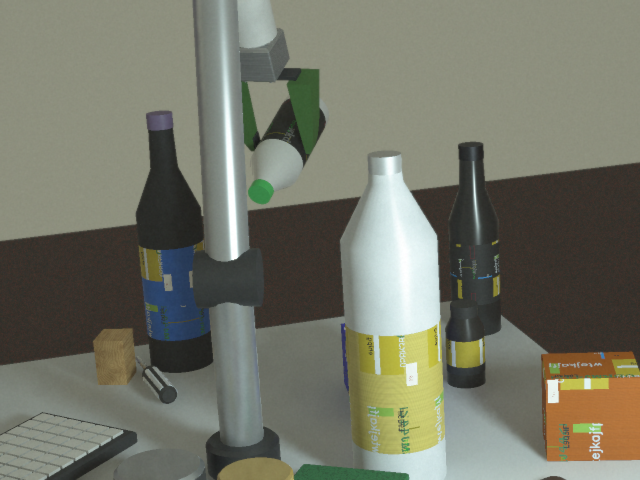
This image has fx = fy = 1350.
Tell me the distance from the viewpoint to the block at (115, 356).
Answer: 1.55 metres
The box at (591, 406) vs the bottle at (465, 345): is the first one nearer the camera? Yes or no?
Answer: yes
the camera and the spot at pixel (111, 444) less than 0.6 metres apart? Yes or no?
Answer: no
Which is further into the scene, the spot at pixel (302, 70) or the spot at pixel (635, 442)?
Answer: the spot at pixel (302, 70)
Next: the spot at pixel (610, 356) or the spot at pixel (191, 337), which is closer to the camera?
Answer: the spot at pixel (610, 356)
